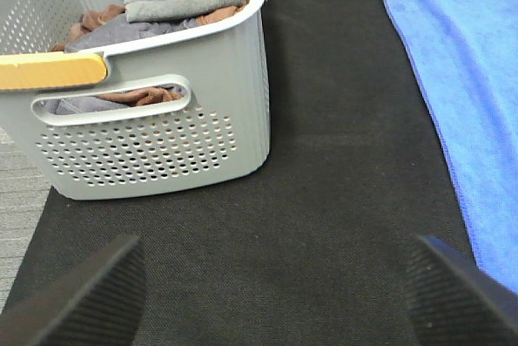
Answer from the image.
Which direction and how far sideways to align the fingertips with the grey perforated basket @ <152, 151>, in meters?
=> 0.109 meters to the left
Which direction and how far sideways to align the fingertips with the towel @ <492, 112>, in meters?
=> 0.247 meters to the right
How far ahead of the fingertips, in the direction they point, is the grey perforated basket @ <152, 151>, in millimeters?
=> Roughly 268 millimeters
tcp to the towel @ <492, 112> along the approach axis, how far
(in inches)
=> Roughly 14.4 inches
